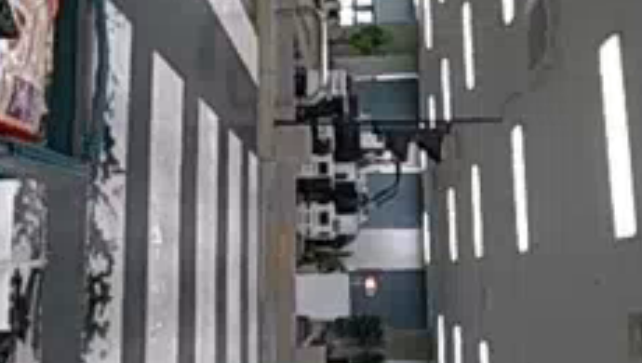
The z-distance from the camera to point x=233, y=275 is 5.13 m.
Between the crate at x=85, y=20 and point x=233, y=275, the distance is 4.80 m.
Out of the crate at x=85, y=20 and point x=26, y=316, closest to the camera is the crate at x=85, y=20.
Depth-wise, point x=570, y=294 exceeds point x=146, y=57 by 1.97 m.
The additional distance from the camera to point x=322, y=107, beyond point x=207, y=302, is 4.79 m.
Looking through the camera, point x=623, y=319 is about 4.09 m away.
